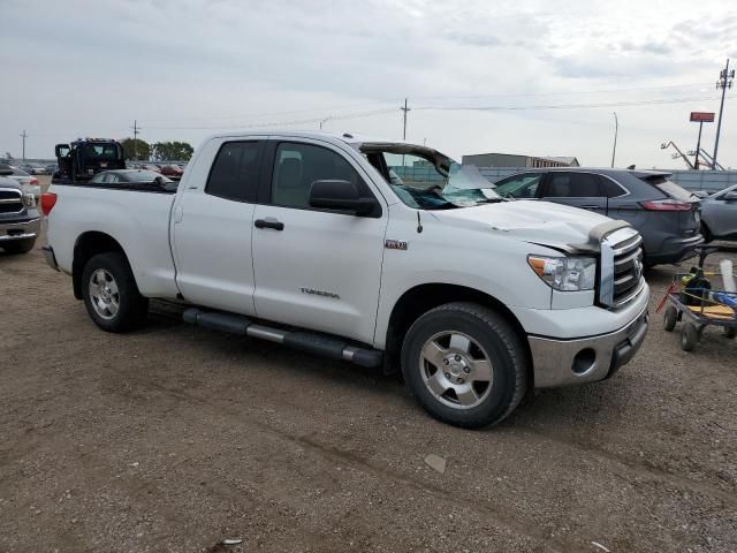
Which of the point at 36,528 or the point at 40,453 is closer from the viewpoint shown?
the point at 36,528

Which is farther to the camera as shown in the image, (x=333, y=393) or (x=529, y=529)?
(x=333, y=393)

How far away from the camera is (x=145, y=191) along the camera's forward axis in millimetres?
5328

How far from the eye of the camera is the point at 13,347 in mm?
5375

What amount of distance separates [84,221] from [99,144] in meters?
19.4

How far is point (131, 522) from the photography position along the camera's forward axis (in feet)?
9.25

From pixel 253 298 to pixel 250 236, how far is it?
0.48m

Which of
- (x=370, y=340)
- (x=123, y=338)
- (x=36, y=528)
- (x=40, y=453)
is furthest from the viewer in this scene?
(x=123, y=338)

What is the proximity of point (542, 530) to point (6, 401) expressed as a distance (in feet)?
11.9

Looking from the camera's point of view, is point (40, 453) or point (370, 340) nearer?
point (40, 453)

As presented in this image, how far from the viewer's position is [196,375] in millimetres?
4750

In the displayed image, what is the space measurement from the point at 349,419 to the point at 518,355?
3.95ft

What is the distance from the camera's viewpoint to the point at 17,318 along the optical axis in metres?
6.36

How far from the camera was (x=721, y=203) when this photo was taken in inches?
478

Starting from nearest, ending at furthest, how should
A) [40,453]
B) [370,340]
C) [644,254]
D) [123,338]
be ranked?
[40,453], [370,340], [123,338], [644,254]

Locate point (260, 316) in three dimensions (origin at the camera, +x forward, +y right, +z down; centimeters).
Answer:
(463, -84, 31)

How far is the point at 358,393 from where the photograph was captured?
441 centimetres

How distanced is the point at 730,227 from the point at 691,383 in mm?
8851

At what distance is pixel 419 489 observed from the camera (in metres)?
3.14

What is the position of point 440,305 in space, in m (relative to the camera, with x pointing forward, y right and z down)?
(3.87, 0.47, 0.19)

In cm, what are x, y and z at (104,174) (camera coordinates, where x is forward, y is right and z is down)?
(1688, -749, -289)

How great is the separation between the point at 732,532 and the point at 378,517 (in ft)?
5.54

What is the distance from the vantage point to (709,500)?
10.2 ft
